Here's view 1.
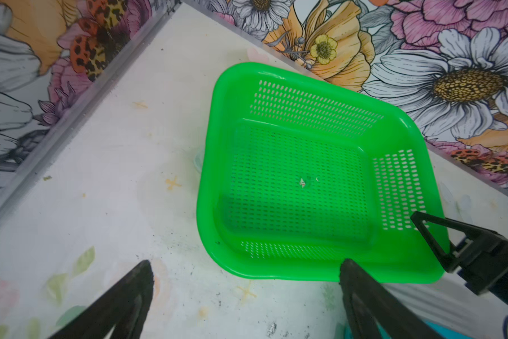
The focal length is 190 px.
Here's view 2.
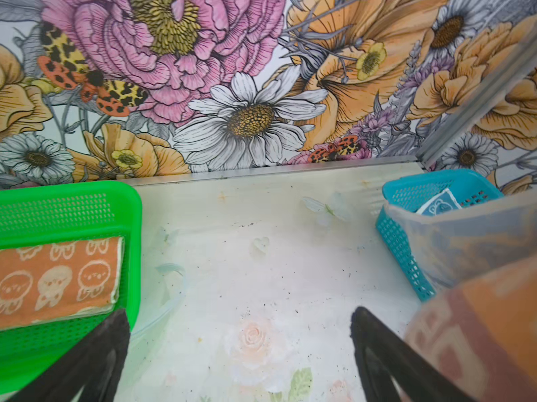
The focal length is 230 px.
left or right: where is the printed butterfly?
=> left
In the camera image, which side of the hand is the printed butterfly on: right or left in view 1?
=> left
